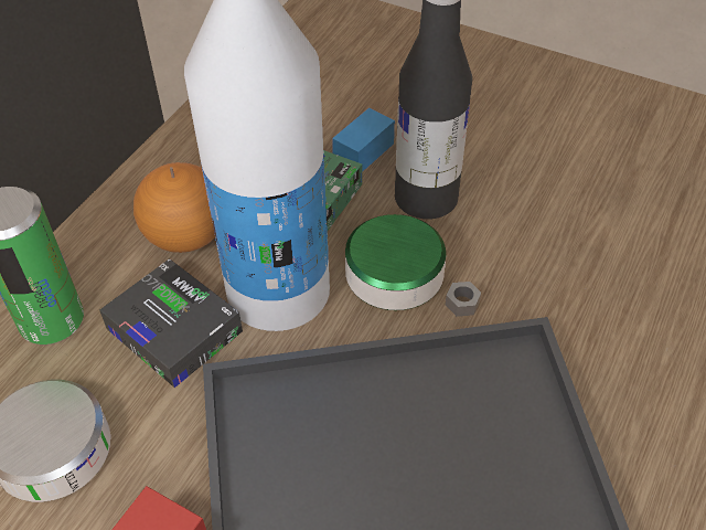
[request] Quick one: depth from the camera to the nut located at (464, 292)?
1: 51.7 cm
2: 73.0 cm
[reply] 2
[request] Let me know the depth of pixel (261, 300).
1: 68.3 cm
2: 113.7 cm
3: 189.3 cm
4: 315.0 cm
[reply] 1
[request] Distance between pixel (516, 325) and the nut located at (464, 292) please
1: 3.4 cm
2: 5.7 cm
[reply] 2
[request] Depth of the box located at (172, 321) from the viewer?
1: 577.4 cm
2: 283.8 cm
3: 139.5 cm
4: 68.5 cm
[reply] 4
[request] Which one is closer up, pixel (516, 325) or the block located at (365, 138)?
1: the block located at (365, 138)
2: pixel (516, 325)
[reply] 2
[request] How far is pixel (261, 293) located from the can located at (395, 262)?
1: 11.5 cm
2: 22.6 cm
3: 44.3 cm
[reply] 1
